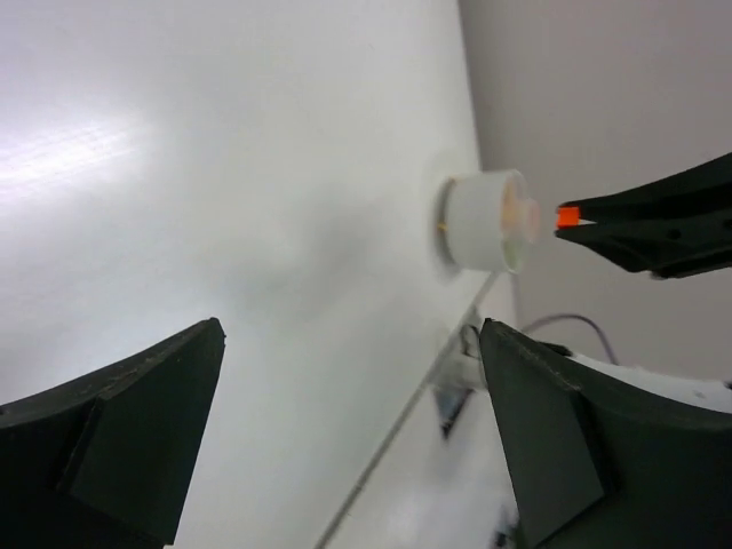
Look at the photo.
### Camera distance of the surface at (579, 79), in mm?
711 mm.

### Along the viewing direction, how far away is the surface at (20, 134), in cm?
22.9 cm.

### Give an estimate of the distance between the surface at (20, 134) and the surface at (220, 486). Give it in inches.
10.7 in.

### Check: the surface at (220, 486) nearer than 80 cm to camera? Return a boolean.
True

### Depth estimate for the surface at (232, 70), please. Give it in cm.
34.0 cm.

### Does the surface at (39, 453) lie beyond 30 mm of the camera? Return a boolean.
True

